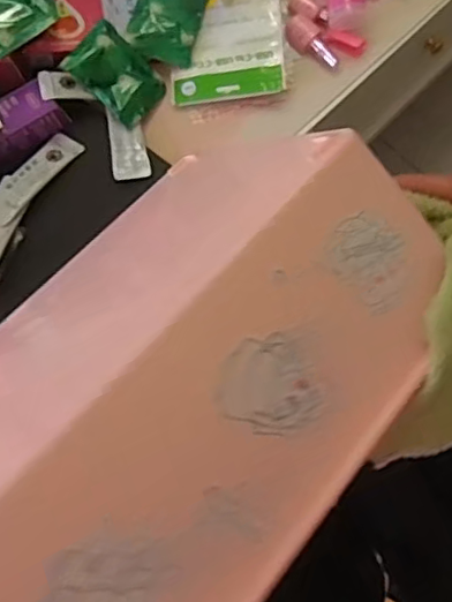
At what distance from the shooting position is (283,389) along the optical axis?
28.9 cm

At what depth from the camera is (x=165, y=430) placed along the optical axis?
274mm

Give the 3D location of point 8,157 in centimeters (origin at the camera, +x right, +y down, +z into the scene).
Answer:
(-20.4, -14.2, 65.7)

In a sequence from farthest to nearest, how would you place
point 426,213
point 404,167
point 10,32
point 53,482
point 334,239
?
1. point 404,167
2. point 10,32
3. point 426,213
4. point 334,239
5. point 53,482

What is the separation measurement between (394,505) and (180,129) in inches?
16.03

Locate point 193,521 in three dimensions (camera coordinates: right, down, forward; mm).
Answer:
(-10, 82, 280)

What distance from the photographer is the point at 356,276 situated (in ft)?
0.985

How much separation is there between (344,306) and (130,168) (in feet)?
1.325

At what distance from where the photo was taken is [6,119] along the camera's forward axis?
63.5 centimetres

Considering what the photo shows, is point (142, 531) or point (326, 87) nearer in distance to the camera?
point (142, 531)

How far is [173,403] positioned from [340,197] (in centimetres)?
11.2

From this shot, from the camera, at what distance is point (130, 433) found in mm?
269

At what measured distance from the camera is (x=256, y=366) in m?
0.284

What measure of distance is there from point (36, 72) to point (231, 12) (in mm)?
205

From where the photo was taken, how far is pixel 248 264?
0.278 meters

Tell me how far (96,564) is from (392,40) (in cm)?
60.9

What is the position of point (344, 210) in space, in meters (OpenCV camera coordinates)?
(0.054, -0.042, 0.294)

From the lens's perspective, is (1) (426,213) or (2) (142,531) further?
(1) (426,213)

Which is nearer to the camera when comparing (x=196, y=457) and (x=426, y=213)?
(x=196, y=457)

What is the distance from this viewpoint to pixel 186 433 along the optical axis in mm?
277

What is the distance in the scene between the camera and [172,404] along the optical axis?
274 mm

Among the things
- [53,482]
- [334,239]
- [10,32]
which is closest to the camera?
[53,482]

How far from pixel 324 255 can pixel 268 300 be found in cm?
3.4
